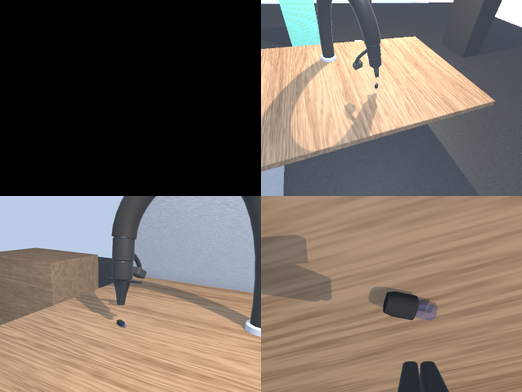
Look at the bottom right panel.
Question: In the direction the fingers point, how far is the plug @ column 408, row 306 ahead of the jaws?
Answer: About 4.8 centimetres.

